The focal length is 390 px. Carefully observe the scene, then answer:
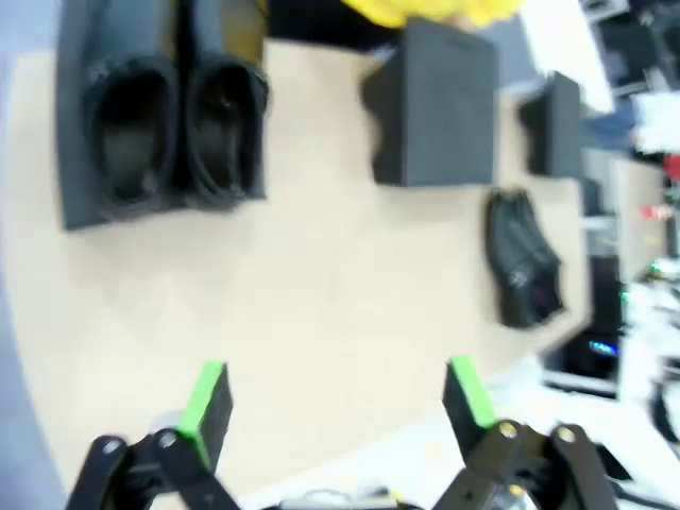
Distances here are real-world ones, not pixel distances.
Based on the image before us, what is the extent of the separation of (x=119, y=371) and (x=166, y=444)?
1.124 feet

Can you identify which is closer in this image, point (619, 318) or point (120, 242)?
point (120, 242)

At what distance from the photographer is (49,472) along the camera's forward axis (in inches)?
37.09

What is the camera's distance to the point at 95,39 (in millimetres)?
255

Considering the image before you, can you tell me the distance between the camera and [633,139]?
1.64 metres

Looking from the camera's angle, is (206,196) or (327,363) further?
(327,363)

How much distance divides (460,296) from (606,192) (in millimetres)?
2187

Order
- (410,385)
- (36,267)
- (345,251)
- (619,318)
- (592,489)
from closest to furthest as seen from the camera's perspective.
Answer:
(592,489) < (36,267) < (345,251) < (410,385) < (619,318)

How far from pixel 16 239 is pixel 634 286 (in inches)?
85.57

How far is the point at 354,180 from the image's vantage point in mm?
526

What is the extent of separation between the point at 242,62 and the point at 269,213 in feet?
0.71

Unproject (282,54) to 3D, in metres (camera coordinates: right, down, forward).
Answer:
(-0.078, -0.282, 0.472)

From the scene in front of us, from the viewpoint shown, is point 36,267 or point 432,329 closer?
point 36,267

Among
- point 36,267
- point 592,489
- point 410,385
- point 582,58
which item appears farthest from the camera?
point 582,58

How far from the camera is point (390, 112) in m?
0.49

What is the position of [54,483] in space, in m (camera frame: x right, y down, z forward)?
(-1.018, 0.799, 0.935)

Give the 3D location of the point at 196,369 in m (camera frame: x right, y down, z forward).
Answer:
(-0.163, 0.123, 0.408)

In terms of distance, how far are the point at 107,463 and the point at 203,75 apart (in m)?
0.27

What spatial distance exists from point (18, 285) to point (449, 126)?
579mm

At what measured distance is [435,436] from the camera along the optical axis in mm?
798

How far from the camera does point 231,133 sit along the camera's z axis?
29.4 centimetres

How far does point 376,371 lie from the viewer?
0.54 m

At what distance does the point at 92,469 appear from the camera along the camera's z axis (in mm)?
74
